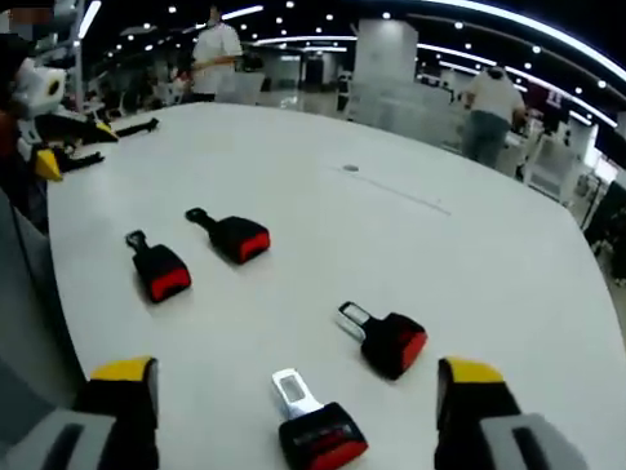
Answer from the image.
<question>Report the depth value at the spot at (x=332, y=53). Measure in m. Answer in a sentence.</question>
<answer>Along the camera's viewing axis, the spot at (x=332, y=53) is 5.17m out.</answer>
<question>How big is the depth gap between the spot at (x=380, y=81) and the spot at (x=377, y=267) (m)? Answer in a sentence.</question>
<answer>Along the optical axis, the spot at (x=380, y=81) is offset behind the spot at (x=377, y=267) by 0.88m.</answer>
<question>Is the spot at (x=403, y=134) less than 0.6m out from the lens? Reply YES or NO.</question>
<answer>NO</answer>
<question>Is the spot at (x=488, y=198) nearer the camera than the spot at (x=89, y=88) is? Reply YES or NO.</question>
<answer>YES</answer>
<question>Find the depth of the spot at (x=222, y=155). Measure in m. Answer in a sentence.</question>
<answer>The camera sees the spot at (x=222, y=155) at a depth of 0.64m.</answer>
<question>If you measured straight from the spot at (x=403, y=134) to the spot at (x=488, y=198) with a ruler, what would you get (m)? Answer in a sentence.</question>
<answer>The real-world distance between the spot at (x=403, y=134) and the spot at (x=488, y=198) is approximately 0.71m.</answer>
